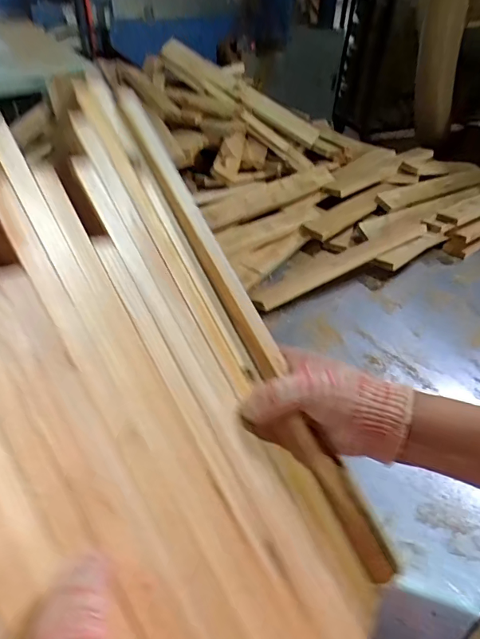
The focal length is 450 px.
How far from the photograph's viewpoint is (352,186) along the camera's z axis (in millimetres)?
1283

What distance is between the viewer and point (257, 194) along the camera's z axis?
1173 mm

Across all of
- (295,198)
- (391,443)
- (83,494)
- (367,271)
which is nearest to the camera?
(83,494)

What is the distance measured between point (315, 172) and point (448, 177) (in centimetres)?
45.3

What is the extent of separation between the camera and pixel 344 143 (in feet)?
4.932

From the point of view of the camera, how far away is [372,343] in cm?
88.0

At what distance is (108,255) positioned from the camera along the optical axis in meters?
0.334

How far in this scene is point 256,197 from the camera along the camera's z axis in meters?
1.169

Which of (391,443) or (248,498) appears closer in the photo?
(248,498)

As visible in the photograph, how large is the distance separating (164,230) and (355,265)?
76.2cm

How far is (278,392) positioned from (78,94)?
0.983 feet

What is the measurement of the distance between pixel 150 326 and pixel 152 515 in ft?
0.426

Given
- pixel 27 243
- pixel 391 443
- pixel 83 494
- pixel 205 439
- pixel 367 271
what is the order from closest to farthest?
pixel 83 494
pixel 27 243
pixel 205 439
pixel 391 443
pixel 367 271

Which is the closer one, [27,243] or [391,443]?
[27,243]

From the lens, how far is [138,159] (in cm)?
39.7

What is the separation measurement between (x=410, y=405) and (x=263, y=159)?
1.054 metres

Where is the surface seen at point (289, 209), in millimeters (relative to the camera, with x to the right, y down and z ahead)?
(133, -298, 1216)

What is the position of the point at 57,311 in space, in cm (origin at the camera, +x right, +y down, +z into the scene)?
(-11.8, -0.5, 28.8)

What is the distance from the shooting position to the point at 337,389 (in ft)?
1.147

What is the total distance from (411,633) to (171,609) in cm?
37.3

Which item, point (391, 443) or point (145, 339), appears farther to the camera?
point (391, 443)

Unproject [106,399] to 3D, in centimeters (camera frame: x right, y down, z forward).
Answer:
(-8.6, 5.1, 28.7)

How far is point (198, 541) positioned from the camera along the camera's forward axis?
0.945ft
